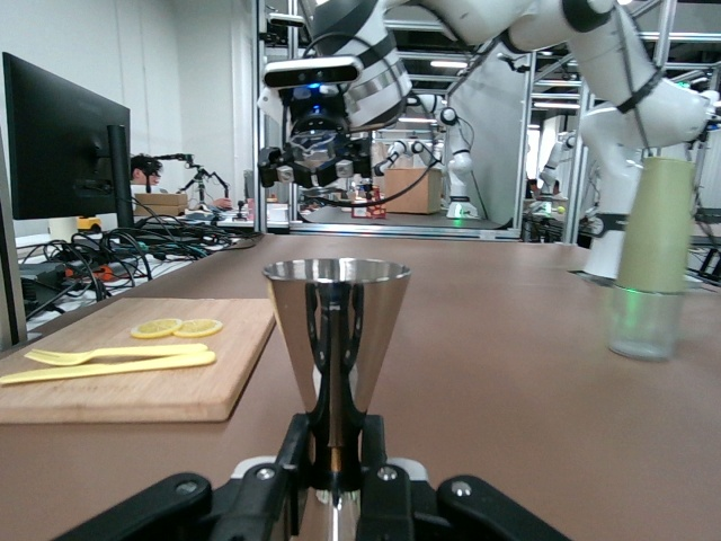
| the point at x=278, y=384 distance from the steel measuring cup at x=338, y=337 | 13 in. |
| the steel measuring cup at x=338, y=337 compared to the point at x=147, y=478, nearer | The steel measuring cup at x=338, y=337. |
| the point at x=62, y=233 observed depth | 50 in. |
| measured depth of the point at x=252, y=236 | 63 in. |
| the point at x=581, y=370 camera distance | 19 in. |
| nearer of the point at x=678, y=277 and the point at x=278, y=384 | The point at x=278, y=384. |
